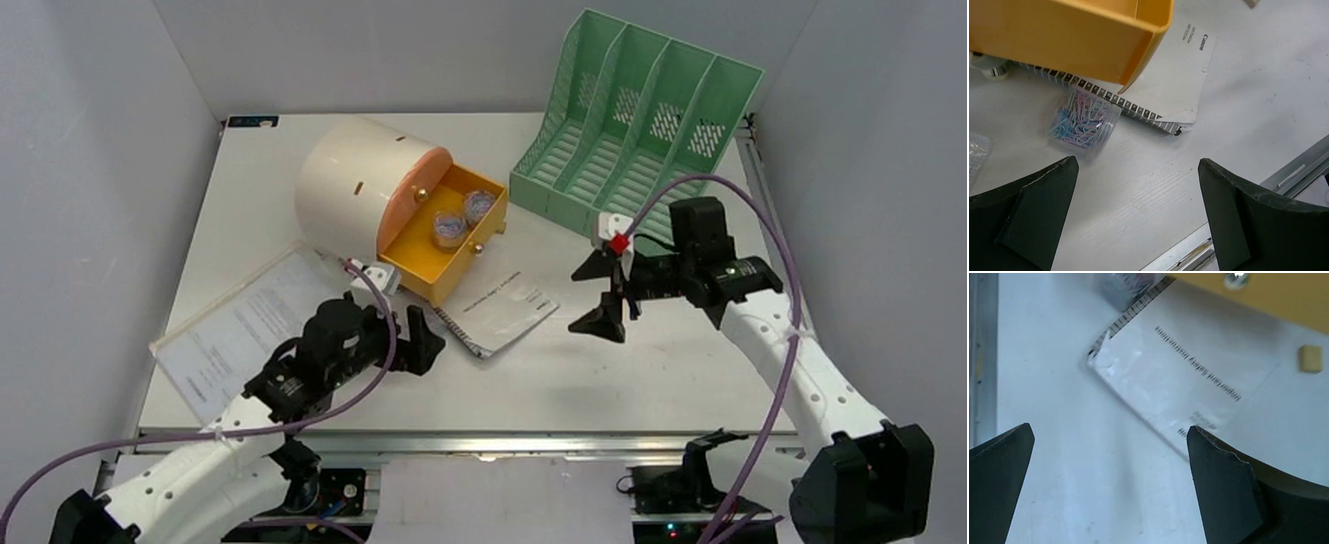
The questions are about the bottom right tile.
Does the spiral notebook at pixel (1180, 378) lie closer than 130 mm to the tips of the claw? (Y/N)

N.

